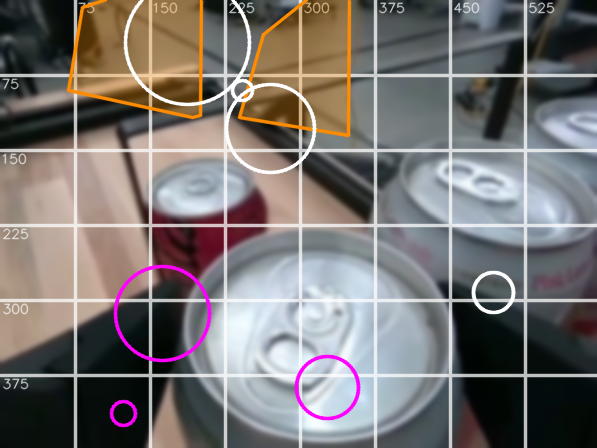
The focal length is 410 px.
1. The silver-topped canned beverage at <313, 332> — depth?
around 3.4 inches
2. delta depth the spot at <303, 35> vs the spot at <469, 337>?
around 150.3 inches
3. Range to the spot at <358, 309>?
around 3.6 inches
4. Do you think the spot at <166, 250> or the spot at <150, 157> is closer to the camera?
the spot at <166, 250>
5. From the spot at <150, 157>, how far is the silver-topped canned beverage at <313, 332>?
around 17.5 inches
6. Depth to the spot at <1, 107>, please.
around 21.3 inches
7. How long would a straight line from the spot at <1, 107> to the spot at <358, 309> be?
around 25.2 inches
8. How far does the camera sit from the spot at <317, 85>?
around 6.4 inches
